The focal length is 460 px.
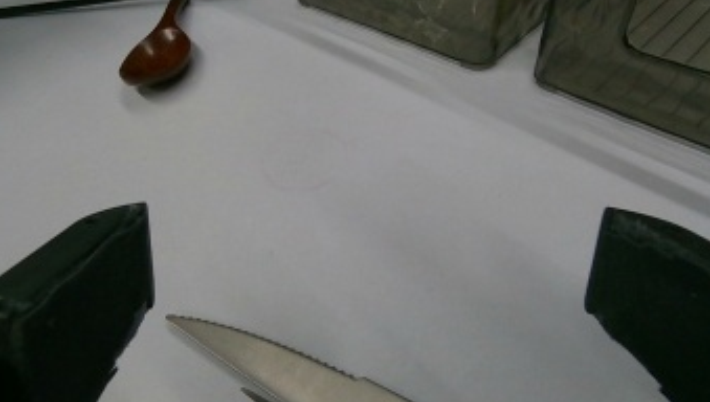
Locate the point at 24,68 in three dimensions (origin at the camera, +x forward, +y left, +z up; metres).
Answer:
(0.290, 0.226, 0.091)

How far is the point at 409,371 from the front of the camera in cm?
14.3

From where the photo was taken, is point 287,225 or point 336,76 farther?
point 336,76

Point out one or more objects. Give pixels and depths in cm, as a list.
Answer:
- knife (298, 377): 14.3 cm

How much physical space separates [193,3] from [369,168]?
21.7cm

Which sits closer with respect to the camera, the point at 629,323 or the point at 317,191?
the point at 629,323

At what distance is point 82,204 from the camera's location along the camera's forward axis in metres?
0.202

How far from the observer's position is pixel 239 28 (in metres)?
0.288

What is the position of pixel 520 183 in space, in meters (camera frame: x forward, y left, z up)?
(0.186, -0.065, 0.007)

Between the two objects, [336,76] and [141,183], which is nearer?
[141,183]

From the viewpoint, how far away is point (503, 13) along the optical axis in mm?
216

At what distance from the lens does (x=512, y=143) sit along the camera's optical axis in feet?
0.655

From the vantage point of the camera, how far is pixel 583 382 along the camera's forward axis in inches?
5.40

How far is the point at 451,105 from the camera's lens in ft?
0.719

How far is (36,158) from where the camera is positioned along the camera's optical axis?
0.746 feet

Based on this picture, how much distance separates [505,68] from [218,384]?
194 mm

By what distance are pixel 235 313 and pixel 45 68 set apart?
0.245 metres

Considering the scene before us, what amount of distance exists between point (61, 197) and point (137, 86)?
86 millimetres
